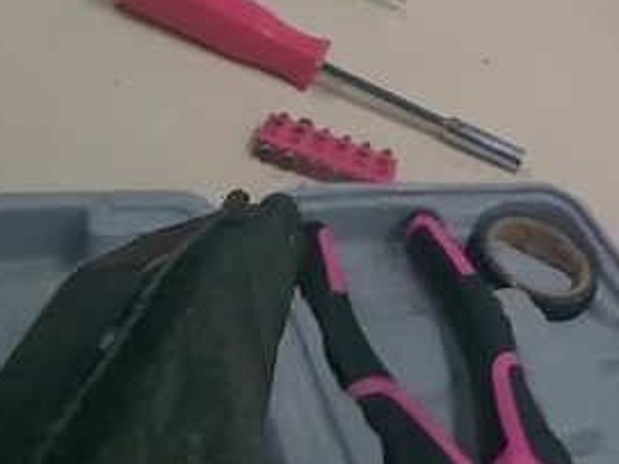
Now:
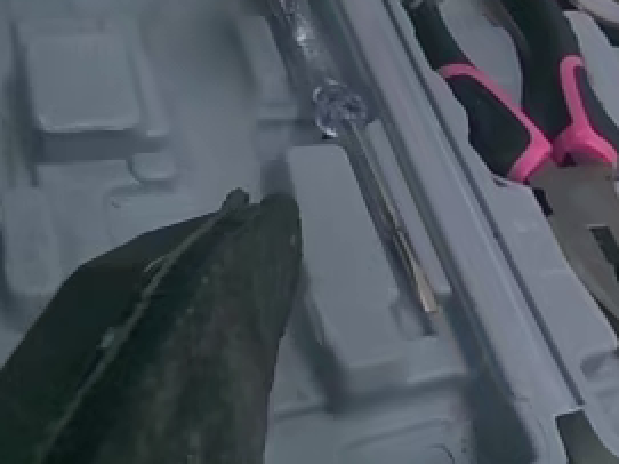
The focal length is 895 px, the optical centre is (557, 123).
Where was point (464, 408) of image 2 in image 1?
out of view
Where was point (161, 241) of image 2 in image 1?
on the gripper
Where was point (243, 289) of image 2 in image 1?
on the gripper
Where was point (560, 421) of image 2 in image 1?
out of view
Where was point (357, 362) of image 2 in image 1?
out of view
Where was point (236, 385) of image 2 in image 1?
on the gripper
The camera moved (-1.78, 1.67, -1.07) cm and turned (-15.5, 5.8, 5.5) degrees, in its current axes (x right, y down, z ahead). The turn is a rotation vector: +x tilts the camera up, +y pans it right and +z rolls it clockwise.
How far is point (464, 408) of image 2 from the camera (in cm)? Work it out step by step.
Same point in image 1: out of view, so can't triangulate
Depth by eye ≈ 19.1 cm
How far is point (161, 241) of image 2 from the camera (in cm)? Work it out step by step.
Same point in image 1: it moves with the camera, so can't triangulate
Depth by eye ≈ 7.7 cm
